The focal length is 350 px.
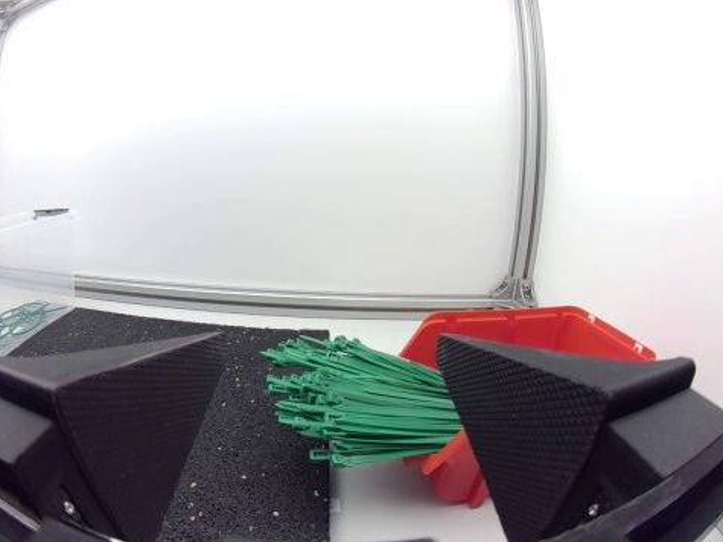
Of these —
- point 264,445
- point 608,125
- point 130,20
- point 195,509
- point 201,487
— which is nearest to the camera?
point 195,509

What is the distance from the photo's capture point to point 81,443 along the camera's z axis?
0.119 feet

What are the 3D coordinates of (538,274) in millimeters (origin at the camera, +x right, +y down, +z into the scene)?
(343, 11, 610)

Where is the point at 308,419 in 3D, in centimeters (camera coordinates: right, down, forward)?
(-3.4, 9.9, 21.3)

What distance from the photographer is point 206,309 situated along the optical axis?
58.5 cm

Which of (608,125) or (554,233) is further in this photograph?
(554,233)

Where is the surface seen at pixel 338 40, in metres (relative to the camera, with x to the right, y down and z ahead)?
(-0.034, -0.412, 0.520)

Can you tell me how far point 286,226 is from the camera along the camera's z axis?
606mm

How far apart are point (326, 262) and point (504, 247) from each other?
0.35 meters

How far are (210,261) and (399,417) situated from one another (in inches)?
19.98

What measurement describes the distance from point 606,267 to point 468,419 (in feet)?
1.56

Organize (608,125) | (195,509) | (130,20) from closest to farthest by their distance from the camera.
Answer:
(195,509) < (608,125) < (130,20)

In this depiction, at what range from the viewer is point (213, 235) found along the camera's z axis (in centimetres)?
59.9

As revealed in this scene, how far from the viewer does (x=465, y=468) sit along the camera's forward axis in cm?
21.1

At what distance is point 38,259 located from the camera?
1.190 ft

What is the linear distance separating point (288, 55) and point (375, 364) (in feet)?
1.75

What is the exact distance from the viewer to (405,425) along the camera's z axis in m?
0.22

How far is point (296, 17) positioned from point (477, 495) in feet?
2.38

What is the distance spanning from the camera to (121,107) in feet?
1.67

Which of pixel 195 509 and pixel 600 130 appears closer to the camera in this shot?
pixel 195 509

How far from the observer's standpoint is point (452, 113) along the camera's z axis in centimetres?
57.3

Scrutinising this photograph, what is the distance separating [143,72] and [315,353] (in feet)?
2.07

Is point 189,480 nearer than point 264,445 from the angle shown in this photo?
Yes
